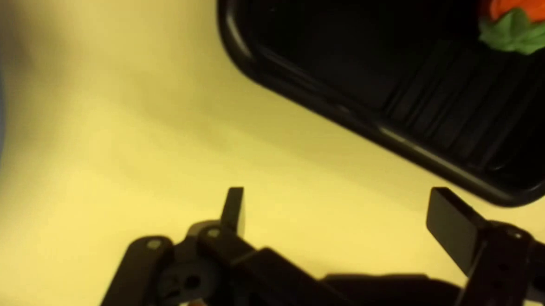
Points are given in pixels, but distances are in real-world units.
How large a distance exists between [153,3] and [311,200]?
150 mm

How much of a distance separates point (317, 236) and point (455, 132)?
115 mm

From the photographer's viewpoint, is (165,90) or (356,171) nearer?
(165,90)

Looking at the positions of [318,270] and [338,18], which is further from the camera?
[318,270]

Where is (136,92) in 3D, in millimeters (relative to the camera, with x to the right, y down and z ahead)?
(-75, -34, 188)

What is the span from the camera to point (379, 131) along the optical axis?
18.9 cm

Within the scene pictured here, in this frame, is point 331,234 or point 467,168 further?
point 331,234

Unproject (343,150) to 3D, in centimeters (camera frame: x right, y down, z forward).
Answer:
(4.6, -0.2, 22.0)

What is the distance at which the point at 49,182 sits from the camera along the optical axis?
19.5cm

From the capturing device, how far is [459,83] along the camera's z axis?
21.7 centimetres

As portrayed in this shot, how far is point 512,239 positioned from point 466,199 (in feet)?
0.499

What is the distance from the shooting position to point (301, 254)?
0.240 meters

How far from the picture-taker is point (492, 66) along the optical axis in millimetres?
217

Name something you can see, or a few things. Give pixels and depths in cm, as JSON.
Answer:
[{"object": "plush fruit", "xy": [527, 21], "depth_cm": 16.6}]

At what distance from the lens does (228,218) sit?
0.127 metres

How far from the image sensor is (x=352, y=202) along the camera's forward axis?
0.767 ft

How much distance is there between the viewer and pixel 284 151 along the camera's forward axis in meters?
0.214

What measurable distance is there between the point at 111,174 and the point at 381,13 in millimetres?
182
